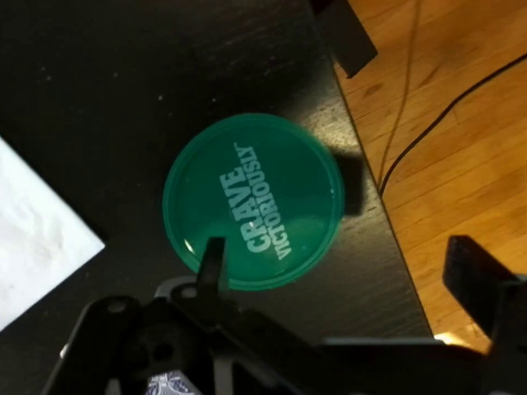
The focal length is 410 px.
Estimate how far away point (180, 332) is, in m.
0.11
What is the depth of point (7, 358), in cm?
21.1
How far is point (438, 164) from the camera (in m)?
1.00
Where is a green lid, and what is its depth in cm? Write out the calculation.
Position in the image: (260, 199)
Endpoints: (174, 162), (332, 240)
Size in the image = sqrt((332 - 174)^2 + (240 - 162)^2) = 176 px
Real size ≈ 8.8 cm
Distance from the camera = focal length * real size / size in the image = 410 * 8.8 / 176 = 20.5 cm
